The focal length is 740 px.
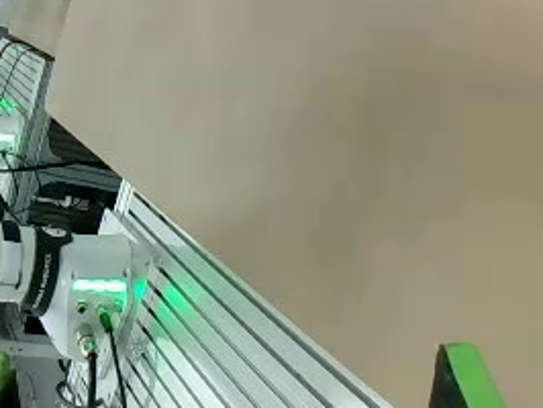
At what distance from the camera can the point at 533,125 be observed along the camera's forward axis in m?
0.326

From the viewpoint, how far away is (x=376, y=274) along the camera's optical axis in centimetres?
40.1

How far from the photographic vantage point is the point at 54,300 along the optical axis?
1020 mm

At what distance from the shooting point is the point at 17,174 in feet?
6.684

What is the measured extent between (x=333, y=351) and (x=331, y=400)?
9.47 inches

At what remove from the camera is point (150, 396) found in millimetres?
958

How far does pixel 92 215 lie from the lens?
2137 mm

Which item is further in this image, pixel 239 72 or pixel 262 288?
pixel 239 72

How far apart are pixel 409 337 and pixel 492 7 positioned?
174 mm

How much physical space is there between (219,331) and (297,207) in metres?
0.392

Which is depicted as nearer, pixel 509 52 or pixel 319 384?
pixel 509 52

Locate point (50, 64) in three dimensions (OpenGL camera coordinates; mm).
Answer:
(-661, 417, -2116)

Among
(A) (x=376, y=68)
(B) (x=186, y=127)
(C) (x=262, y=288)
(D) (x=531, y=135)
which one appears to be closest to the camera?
(D) (x=531, y=135)

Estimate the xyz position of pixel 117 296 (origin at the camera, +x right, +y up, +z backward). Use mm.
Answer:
(-216, -131, -1020)

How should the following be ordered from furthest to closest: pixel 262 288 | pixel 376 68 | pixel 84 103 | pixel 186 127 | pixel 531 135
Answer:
1. pixel 84 103
2. pixel 186 127
3. pixel 262 288
4. pixel 376 68
5. pixel 531 135

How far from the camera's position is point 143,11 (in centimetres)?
81.5

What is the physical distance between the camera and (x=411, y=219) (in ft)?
1.268

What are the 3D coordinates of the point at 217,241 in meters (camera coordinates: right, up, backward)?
(-0.041, -0.029, -0.565)

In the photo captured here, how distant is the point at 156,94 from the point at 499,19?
43.7 centimetres

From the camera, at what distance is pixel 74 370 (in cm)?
117.3

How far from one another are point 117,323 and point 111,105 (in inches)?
13.59

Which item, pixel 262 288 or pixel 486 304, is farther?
pixel 262 288

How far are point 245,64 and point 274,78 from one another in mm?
51
